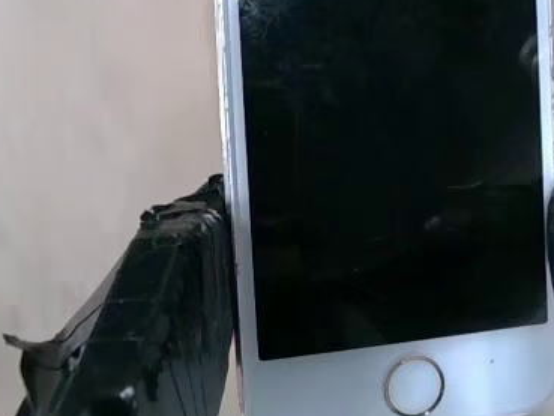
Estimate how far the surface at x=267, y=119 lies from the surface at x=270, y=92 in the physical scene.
0.4 cm
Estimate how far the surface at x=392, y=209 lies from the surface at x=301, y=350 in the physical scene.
2.6 cm
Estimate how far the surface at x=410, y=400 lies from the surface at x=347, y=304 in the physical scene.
2.0 cm
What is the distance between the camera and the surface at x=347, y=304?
9.4 cm
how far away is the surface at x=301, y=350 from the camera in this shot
9.5 cm
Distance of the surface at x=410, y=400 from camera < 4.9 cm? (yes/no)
no
